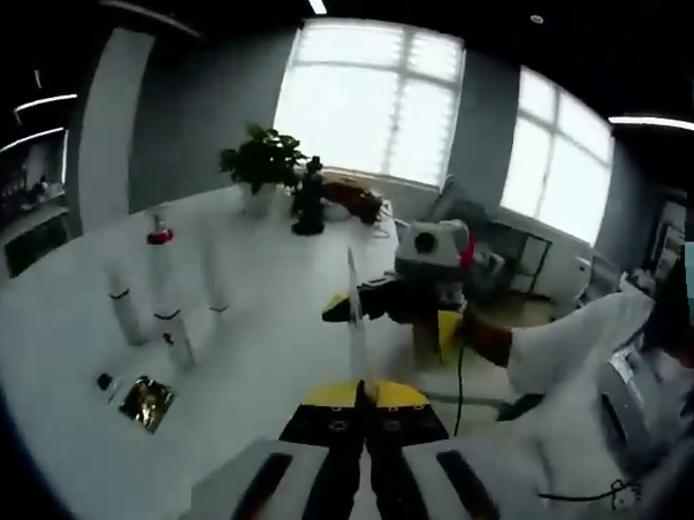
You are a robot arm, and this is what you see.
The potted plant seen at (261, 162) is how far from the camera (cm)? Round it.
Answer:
82
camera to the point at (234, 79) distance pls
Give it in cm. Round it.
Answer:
184
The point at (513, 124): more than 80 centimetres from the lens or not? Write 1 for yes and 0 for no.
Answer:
1
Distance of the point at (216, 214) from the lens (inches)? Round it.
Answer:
34
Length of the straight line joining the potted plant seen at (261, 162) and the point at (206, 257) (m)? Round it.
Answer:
0.67
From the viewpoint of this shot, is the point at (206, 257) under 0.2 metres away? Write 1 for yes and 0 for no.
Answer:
0
